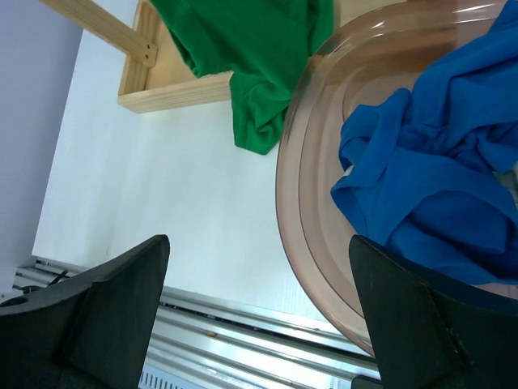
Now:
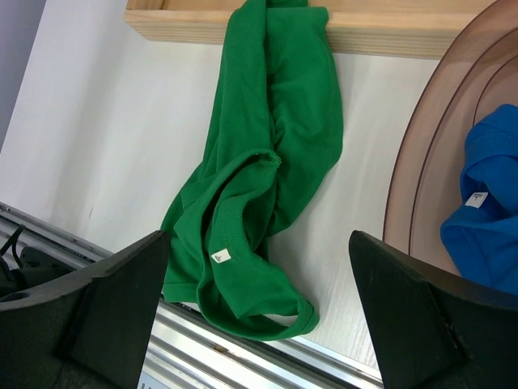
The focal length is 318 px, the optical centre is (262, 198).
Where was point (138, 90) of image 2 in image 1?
[134, 151]
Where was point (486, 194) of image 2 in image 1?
[352, 166]
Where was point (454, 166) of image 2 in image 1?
[336, 152]
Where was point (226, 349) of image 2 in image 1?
[216, 333]
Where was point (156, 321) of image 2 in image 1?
[163, 323]
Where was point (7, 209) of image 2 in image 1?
[47, 263]
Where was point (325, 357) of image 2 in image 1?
[288, 322]
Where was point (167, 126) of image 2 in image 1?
[156, 172]
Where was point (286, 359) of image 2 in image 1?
[261, 331]
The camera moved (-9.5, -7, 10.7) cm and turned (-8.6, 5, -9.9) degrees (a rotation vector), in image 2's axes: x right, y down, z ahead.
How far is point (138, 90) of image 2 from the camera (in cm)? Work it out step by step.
Same point in image 1: (134, 151)
Lens distortion: small
Without the rotation = (134, 151) rotated by (8.6, -5, 9.9) degrees = (110, 72)
Disparity in x = 110 - 138 = -28 px
Pixels from centre = 110 - 262 = -152 px
Depth = (focal length × move right - pixels from centre × move ahead) / disparity = (318 × (-9.5) - (-152) × 10.7) / (-28) = (-3021 - (-1626.4)) / (-28) = -1394.6 / (-28) = 49.8 cm
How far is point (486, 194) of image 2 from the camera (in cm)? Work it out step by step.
Same point in image 1: (352, 166)
Lens distortion: small
Without the rotation = (352, 166) rotated by (8.6, -5, 9.9) degrees = (333, 132)
Disparity in x = 333 - 486 = -153 px
Pixels from centre = 333 - 262 = 71 px
Depth = (focal length × move right - pixels from centre × move ahead) / disparity = (318 × (-9.5) - 71 × 10.7) / (-153) = (-3021 - 759.7) / (-153) = -3780.7 / (-153) = 24.7 cm
